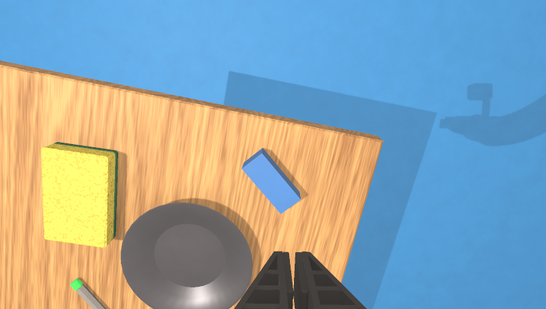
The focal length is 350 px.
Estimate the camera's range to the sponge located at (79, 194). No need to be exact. About 363 millimeters from the camera.
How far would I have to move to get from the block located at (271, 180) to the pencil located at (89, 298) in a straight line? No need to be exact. That's roughly 267 millimeters.
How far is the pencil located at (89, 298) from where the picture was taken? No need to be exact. Looks like 418 millimeters.
